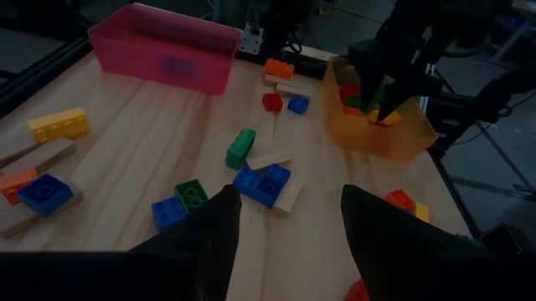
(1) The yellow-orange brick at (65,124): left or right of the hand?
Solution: Left, that's it.
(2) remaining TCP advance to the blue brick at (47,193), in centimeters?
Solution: Roughly 15.0 cm.
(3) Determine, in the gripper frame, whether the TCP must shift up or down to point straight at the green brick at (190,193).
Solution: To aim directly at the green brick at (190,193), the end effector must shift, in its own frame, down.
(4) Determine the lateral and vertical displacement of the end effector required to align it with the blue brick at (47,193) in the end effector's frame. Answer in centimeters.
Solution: In the gripper frame, pointing the fingers straight at the blue brick at (47,193) calls for a shift of 24.1 cm to the left and 7.9 cm down.
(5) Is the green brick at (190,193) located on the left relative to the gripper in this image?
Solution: Yep.
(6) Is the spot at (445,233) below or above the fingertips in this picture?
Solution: In the picture, the spot at (445,233) is below the fingertips.
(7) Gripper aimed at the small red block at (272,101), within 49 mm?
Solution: Yep.
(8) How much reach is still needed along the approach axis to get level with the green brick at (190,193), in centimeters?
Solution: 20.9 cm ahead.
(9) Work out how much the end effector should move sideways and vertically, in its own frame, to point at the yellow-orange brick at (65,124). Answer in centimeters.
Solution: It's 28.7 cm to the left and 3.2 cm down.
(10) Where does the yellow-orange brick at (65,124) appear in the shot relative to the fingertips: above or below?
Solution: The yellow-orange brick at (65,124) appears above the fingertips in the shot.
